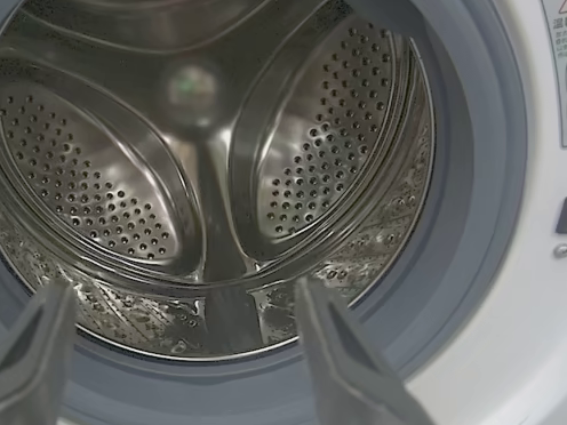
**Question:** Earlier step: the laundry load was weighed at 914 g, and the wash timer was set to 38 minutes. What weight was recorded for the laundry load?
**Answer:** 914 g

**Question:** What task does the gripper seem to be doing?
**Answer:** It seems to be reaching toward the open washing machine with nothing visible between its fingers, perhaps to load or unload laundry.

**Question:** Tell me how far into the scene the drum at [202, 152] sits, measured from the camera. I need it in cm.
**Answer:** 70.4 cm.

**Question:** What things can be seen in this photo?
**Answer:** The inside of a front-loading washing machine, its grey door seal, part of its white front with a label, and two gripper fingers.

**Question:** What's the depth of the spot at pixel [374, 223] in this frame (cm)?
**Answer:** 71.9 cm.

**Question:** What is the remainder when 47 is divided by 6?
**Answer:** The remainder is 5, because 6 times 7 is 42 and 47 minus 42 is 5.

**Question:** Distance of the spot at pixel [6, 136] from camera < 36 cm?
**Answer:** Nope.

**Question:** What depth does the camera see the spot at pixel [38, 182] at (cm)?
**Answer:** 69.4 cm.

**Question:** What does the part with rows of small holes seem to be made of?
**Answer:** Shiny metal, likely stainless steel

